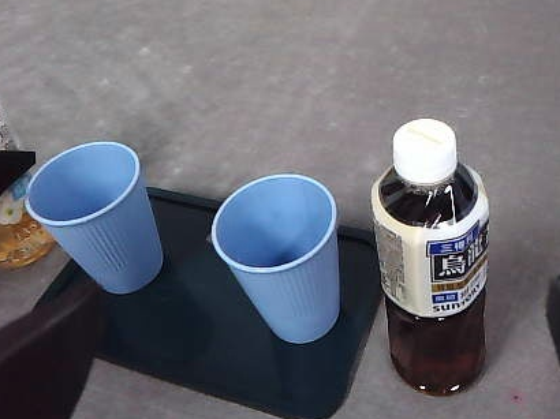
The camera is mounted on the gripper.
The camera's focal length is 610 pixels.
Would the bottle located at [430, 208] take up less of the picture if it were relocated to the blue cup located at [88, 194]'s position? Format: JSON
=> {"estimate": "yes"}
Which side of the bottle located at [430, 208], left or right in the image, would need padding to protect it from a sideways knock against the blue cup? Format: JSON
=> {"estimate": "left"}
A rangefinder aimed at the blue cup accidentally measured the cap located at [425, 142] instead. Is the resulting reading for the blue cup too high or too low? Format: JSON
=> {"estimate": "too low"}
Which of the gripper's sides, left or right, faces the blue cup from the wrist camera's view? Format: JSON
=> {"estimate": "left"}
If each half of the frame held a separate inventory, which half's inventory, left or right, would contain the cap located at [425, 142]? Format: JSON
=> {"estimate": "right"}
